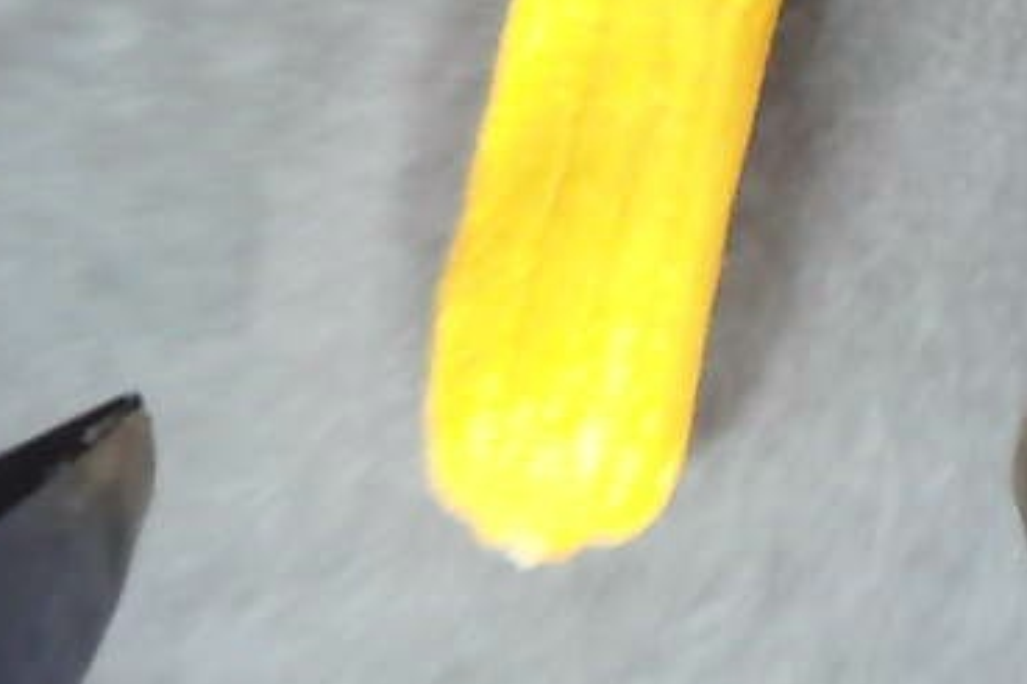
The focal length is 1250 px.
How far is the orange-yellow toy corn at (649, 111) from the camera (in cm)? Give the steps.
Actual size ≈ 3.9 cm
Endpoints: (494, 79), (750, 132)
Size in pixels = sqrt((750 - 494)^2 + (132 - 79)^2) = 261 px
Distance from the camera = focal length * actual size / size in pixels = 1250 * 3.9 / 261 = 18.7 cm
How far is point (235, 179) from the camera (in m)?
0.218
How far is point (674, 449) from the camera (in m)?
0.180
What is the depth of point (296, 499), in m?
0.214
